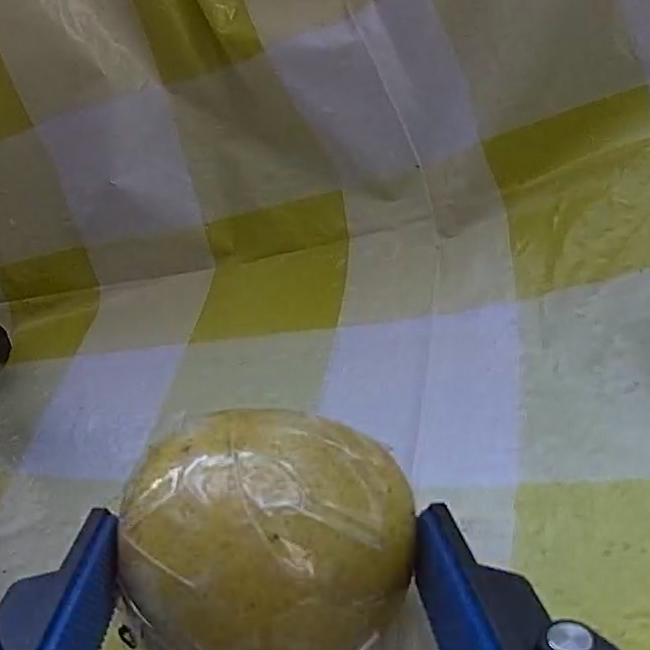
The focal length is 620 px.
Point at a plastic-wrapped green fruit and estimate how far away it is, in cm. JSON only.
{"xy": [265, 529], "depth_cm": 10.0}
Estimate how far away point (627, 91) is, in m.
0.148
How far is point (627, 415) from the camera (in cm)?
13.0
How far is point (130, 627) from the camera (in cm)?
11.1
